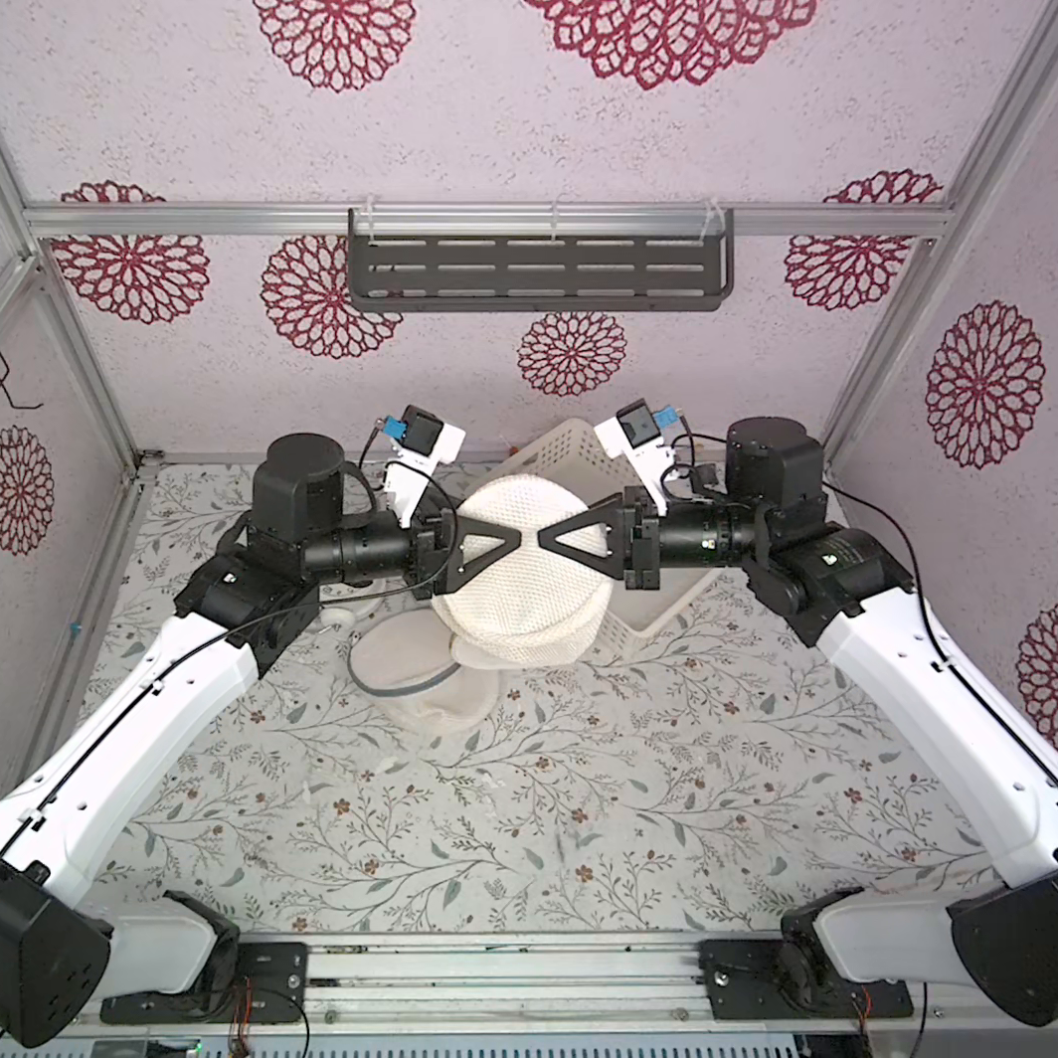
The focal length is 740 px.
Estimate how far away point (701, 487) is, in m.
0.599
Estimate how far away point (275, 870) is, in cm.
82.9
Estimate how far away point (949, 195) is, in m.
0.943
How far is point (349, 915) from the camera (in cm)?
79.8
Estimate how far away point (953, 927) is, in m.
0.470
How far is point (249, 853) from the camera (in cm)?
84.2
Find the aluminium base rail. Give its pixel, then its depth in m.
(592, 991), 0.756 m
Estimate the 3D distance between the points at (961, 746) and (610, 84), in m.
0.770
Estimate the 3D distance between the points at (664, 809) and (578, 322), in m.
0.688
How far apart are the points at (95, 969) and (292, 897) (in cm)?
38.4
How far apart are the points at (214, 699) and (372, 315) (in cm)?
73.3
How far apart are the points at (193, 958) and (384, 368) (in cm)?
81.9
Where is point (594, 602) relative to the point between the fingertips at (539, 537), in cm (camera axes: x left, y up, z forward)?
-4.8, -5.7, 0.0
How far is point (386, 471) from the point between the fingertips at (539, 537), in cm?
15.4
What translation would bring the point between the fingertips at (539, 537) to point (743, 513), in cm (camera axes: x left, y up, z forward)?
-15.6, 2.0, -6.1
